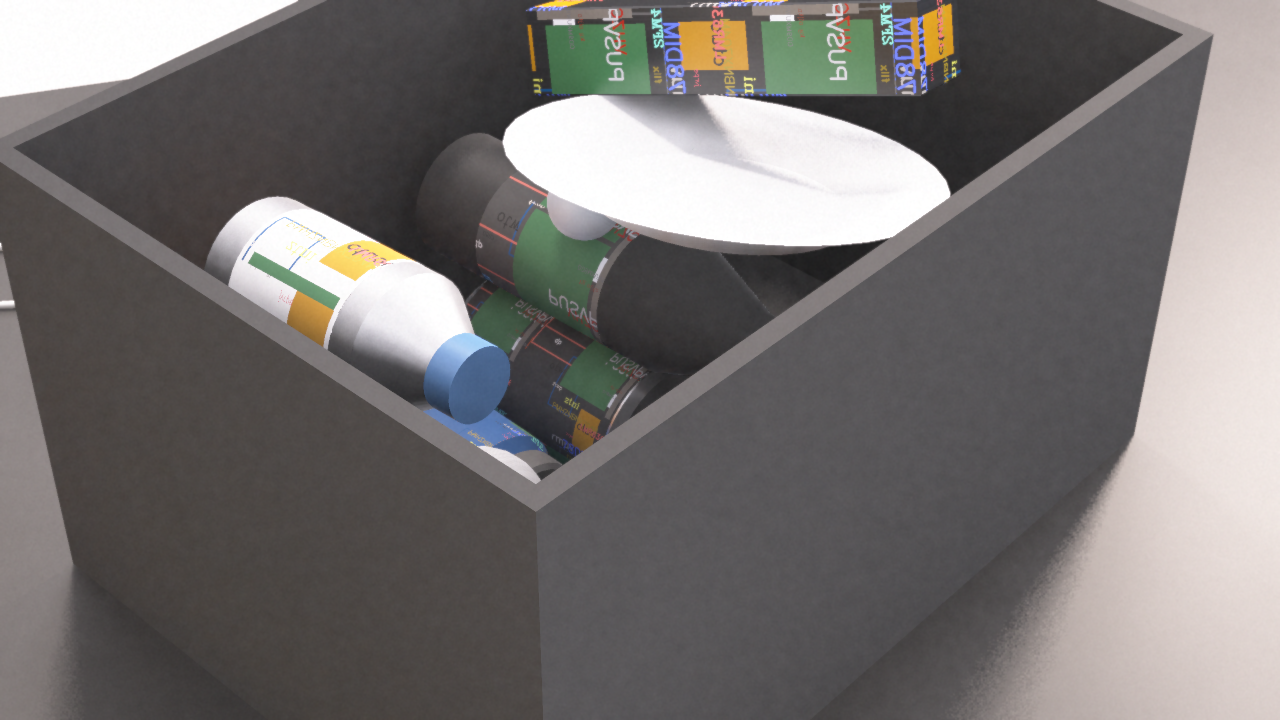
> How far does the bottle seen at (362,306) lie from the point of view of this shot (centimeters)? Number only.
74.7
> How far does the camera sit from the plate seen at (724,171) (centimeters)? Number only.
90.1
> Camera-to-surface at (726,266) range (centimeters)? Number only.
90.0
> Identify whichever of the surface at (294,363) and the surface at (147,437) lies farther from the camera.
surface at (147,437)
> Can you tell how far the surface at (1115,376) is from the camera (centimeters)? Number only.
96.4
